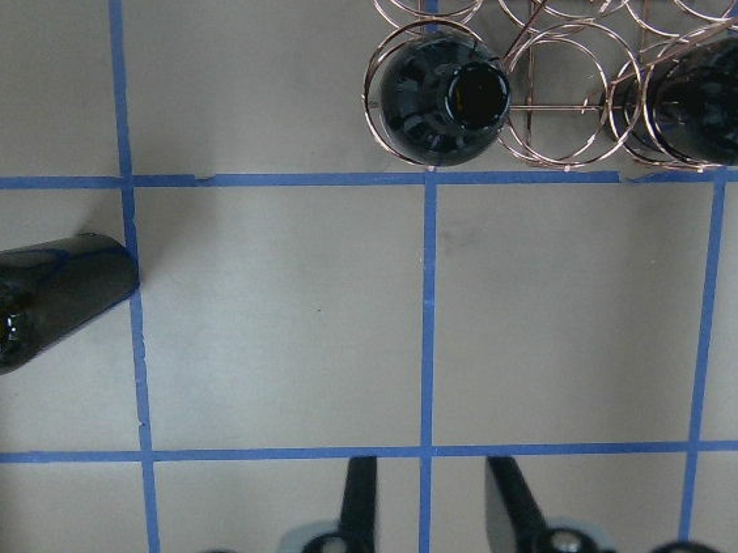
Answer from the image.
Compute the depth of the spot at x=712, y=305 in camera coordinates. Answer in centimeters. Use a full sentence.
The camera's distance to the spot at x=712, y=305 comes out to 50.3 cm.
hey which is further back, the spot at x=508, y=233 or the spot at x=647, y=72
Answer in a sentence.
Given the spot at x=508, y=233 and the spot at x=647, y=72, the farther one from the lens is the spot at x=508, y=233.
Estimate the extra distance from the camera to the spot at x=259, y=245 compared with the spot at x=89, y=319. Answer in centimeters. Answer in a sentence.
In this image, the spot at x=259, y=245 is behind the spot at x=89, y=319 by roughly 6.7 cm.
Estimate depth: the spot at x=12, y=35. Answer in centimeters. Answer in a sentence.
The spot at x=12, y=35 lies at roughly 47.0 cm from the camera.
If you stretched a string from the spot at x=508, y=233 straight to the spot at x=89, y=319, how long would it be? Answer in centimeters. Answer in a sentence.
The distance of the spot at x=508, y=233 from the spot at x=89, y=319 is about 32.3 cm.
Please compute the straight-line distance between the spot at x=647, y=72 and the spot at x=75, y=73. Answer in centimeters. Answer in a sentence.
The real-world distance between the spot at x=647, y=72 and the spot at x=75, y=73 is approximately 41.6 cm.
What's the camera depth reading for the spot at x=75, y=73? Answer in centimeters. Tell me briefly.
The depth of the spot at x=75, y=73 is 47.5 cm.
